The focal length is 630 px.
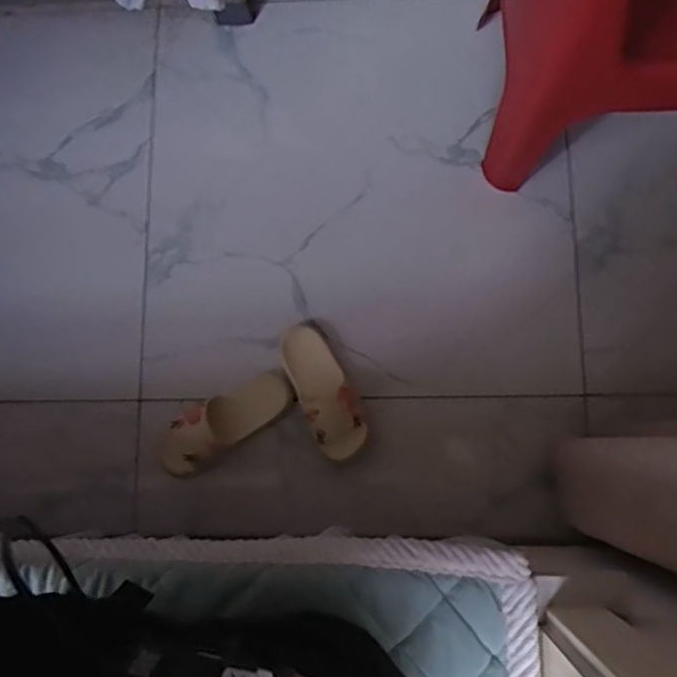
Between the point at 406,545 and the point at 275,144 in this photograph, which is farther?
the point at 275,144

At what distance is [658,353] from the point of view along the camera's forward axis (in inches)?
43.55

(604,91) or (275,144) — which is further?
(275,144)

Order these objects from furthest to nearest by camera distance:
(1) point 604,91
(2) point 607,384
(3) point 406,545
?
(2) point 607,384, (1) point 604,91, (3) point 406,545

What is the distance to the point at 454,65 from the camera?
4.136ft

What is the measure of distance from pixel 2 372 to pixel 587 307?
3.779ft

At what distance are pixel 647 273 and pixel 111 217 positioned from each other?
102.1cm

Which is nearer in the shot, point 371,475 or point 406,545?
point 406,545

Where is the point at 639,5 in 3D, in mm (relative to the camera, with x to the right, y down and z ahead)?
(440, -487, 921)

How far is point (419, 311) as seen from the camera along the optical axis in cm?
112.6

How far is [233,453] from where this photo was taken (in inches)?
46.41

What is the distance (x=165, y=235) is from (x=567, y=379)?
2.559ft

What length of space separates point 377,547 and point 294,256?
67.5 cm

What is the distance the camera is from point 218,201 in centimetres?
117.9

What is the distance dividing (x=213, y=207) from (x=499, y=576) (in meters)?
0.84

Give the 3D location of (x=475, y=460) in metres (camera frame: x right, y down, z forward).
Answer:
(0.252, 0.224, 1.156)

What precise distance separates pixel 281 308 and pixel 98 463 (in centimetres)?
46.9

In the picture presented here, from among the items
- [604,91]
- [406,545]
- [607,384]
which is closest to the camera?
[406,545]

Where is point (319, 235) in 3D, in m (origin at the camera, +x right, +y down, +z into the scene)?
(-0.035, -0.193, 1.185)

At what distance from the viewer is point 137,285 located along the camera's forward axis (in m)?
1.22

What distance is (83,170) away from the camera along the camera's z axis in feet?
4.10

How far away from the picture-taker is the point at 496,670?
58.9 cm

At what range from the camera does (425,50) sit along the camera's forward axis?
122.2 centimetres
